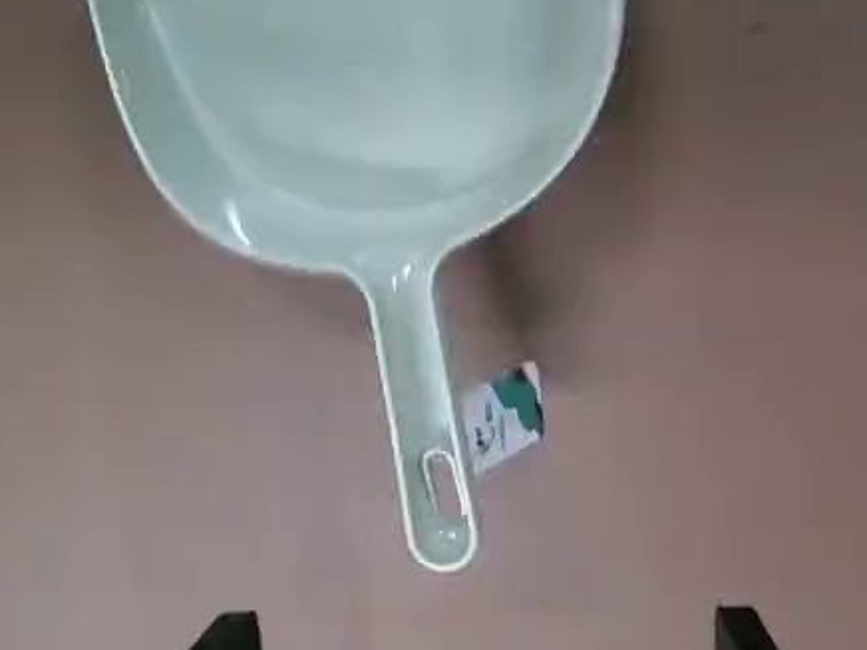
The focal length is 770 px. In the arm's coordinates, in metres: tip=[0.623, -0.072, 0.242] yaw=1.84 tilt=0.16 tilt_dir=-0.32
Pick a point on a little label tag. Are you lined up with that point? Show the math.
Little label tag: pixel (502, 416)
Where the gripper would land: (564, 336)
Gap right in the picture ~ -0.029 m
Gap up in the picture ~ -0.035 m
Picture right, in the arm's axes = (cos(yaw), sin(yaw)) = (cos(1.84), sin(1.84)) = (-0.266, 0.964)
Picture up, in the arm's axes = (-sin(yaw), cos(yaw)) = (-0.964, -0.266)
Move = gap right * picture right + gap up * picture up = -0.029 * (-0.266, 0.964) + (-0.035) * (-0.964, -0.266) = (0.041, -0.019) m
Target = tip + move = (0.623, -0.072) + (0.041, -0.019) = (0.664, -0.091) m
Length of the move = sqrt(0.041**2 + (-0.019)**2) = 0.045 m
Lined up (within 0.02 m)? 0.045 >= 0.02, so no
